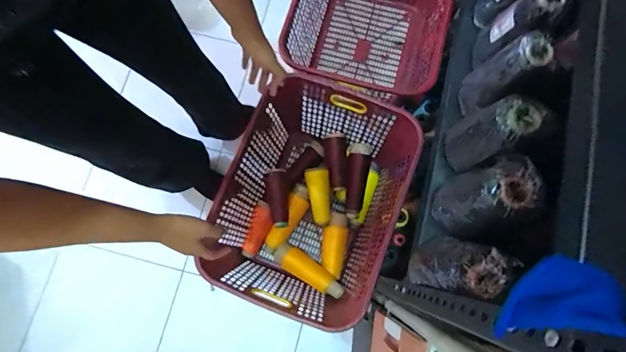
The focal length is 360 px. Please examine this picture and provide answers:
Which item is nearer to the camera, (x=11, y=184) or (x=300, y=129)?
(x=11, y=184)

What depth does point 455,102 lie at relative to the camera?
2.202ft

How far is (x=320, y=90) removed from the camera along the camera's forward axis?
0.943m

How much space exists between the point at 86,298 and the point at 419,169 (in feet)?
3.559

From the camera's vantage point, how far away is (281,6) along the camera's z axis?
130.1 centimetres

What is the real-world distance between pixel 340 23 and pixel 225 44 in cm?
41.1

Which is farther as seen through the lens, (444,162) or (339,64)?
(339,64)

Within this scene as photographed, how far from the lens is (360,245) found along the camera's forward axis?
40.81 inches

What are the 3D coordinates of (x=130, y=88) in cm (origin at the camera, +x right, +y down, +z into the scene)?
(-37.0, -17.8, 73.5)

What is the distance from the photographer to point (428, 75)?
973 millimetres

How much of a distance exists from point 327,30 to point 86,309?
3.894 ft

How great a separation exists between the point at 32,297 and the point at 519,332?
4.312 feet

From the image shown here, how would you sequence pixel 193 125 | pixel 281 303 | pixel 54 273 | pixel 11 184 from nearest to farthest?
pixel 11 184 < pixel 281 303 < pixel 193 125 < pixel 54 273

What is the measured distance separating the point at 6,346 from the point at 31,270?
21.3 centimetres

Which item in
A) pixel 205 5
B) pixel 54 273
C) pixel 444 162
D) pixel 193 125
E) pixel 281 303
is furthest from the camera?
pixel 205 5

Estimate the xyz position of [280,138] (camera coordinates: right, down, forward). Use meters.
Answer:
(-0.100, -0.114, 1.112)

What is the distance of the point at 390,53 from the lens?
123.2cm

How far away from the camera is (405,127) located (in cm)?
103.8

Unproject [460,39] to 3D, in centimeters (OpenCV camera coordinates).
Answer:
(29.7, -27.6, 73.3)

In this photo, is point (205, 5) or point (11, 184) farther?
point (205, 5)

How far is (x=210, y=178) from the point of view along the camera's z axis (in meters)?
1.048

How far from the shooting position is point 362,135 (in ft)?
3.482

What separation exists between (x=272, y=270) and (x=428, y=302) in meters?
0.645
